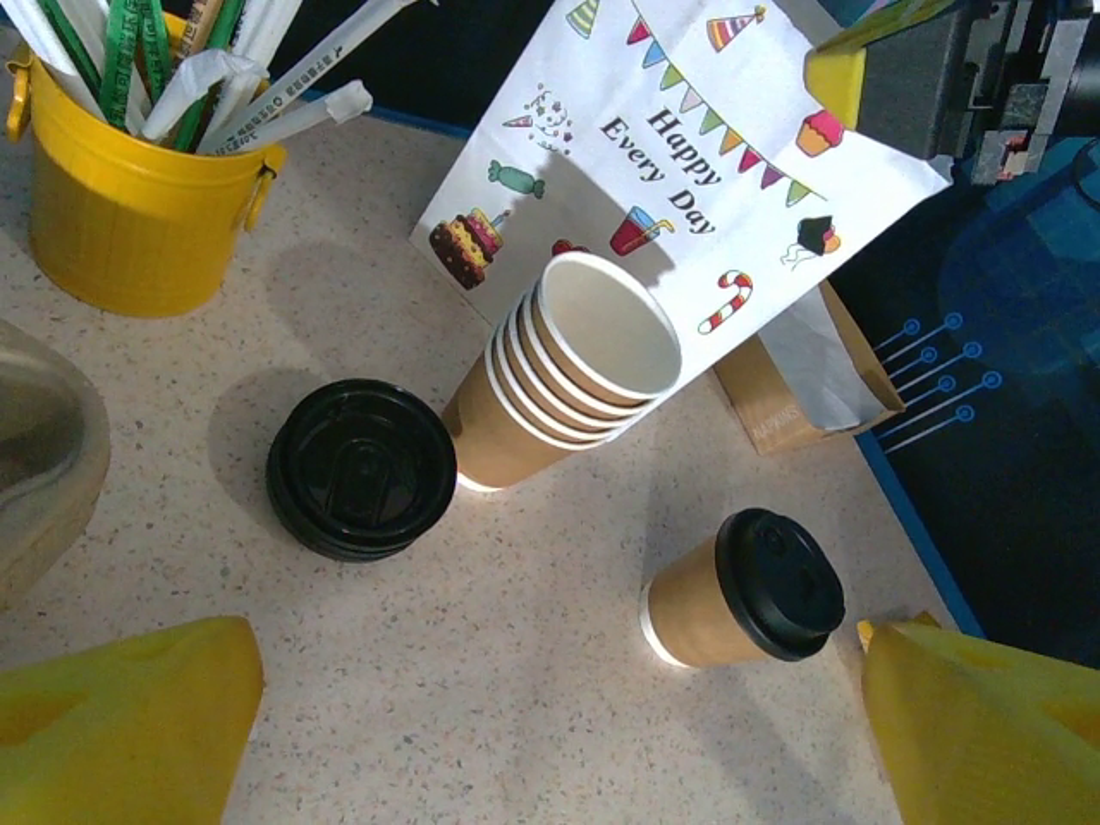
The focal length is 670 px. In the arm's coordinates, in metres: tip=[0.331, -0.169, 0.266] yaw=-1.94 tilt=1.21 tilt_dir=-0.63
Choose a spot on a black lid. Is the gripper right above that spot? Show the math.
Black lid: at (781, 583)
Spot straight below the gripper: (195, 823)
Gap right in the image ~ 0.246 m
Gap up in the image ~ 0.122 m
Image right, in the arm's axes = (cos(yaw), sin(yaw)) = (cos(-1.94), sin(-1.94)) = (-0.361, -0.933)
Image up, in the arm's axes = (-sin(yaw), cos(yaw)) = (0.933, -0.361)
Move = gap right * image right + gap up * image up = 0.246 * (-0.361, -0.933) + 0.122 * (0.933, -0.361) = (0.025, -0.274) m
Goal = tip + move = (0.331, -0.169) + (0.025, -0.274) = (0.356, -0.443) m
Length of the move = sqrt(0.025**2 + (-0.274)**2) = 0.275 m
Lined up (within 0.02 m)? 0.275 >= 0.02, so no
